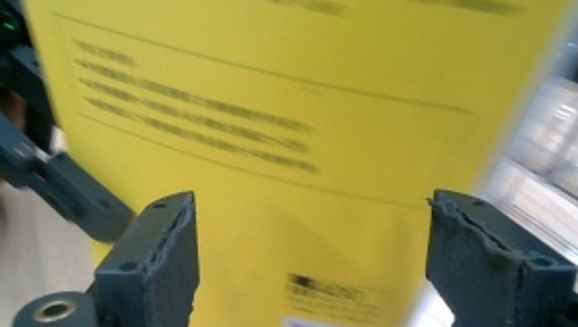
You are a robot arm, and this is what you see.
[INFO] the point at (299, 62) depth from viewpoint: 4.7 in
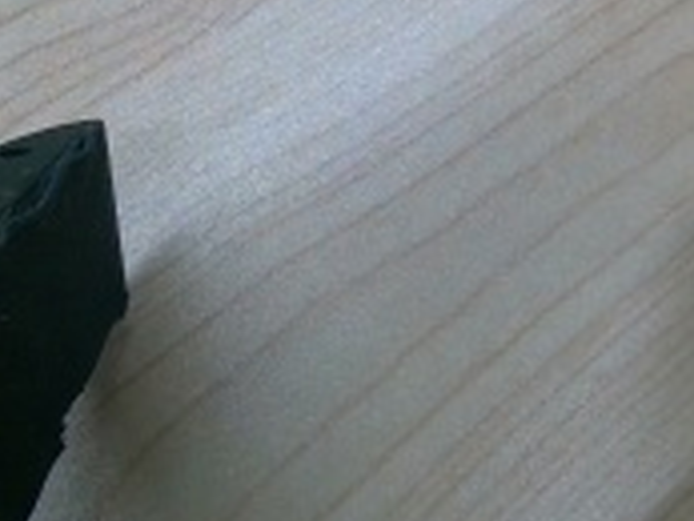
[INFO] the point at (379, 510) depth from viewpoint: 3.8 in
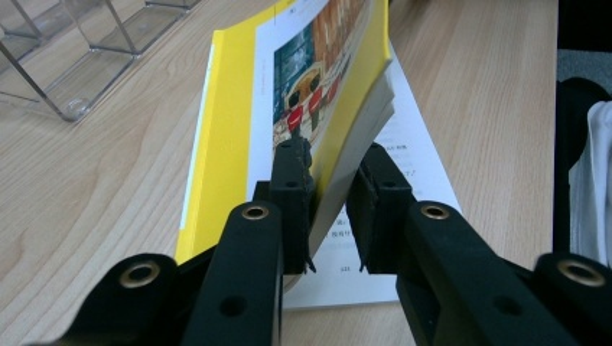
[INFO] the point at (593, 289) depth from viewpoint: 2.2 in
